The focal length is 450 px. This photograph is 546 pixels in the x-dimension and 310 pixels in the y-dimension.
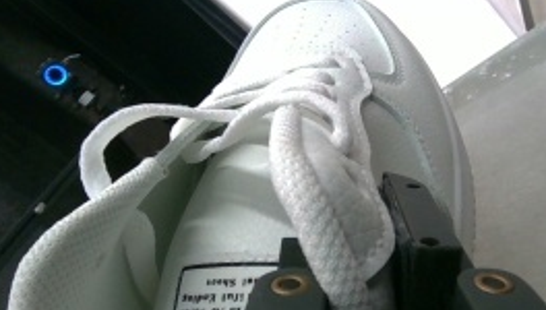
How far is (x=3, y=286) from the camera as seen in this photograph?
1.110 metres

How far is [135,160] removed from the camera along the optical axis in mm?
1499

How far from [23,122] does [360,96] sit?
136.4 centimetres

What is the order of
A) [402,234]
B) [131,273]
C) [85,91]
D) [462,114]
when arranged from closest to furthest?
[402,234] < [131,273] < [462,114] < [85,91]

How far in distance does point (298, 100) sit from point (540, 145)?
0.129 meters

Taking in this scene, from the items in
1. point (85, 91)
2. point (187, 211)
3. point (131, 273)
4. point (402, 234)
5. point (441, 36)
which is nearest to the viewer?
point (402, 234)

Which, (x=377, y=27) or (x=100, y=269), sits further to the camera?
(x=377, y=27)

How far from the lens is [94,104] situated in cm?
142.6

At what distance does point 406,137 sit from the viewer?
14.3 centimetres

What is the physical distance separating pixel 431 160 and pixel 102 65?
1.439 meters

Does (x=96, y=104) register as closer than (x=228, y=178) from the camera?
No

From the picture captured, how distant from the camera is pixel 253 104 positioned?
135 mm

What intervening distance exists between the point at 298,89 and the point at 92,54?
1421 mm

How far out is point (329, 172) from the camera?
0.285 ft

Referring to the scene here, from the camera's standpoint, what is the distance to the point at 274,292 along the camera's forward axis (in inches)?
2.79

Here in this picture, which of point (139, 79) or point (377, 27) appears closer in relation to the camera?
point (377, 27)

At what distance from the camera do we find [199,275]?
0.111 meters

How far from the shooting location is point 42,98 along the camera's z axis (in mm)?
1357

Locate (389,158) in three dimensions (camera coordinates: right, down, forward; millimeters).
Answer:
(34, 1, 129)

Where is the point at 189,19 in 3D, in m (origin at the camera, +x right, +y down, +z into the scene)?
(-0.239, -0.395, 1.382)

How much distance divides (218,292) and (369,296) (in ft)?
0.138

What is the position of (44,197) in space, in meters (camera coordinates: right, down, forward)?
(-0.584, 0.112, 1.224)

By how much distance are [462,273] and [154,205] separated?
8.3 cm
